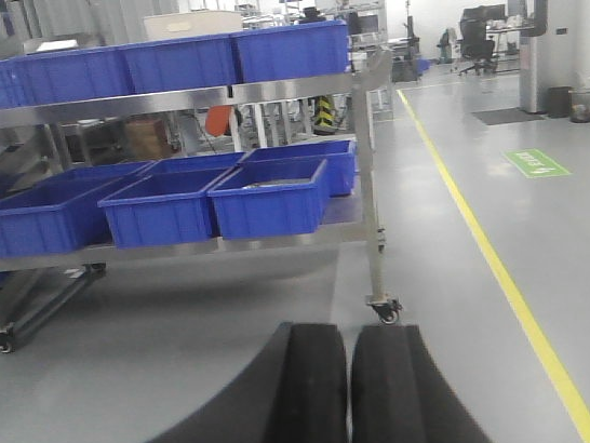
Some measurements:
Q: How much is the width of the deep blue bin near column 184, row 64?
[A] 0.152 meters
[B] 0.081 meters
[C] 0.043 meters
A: A
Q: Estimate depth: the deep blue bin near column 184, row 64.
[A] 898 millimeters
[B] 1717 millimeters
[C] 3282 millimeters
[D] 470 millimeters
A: B
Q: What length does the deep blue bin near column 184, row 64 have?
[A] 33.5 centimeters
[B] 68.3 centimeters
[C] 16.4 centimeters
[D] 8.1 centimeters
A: A
